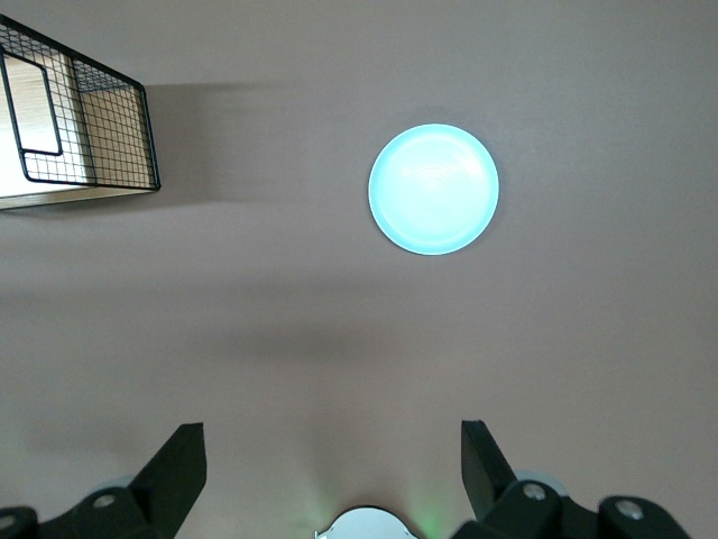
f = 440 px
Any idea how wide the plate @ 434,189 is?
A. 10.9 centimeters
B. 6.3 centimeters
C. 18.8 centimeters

C

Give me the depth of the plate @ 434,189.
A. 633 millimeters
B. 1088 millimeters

A

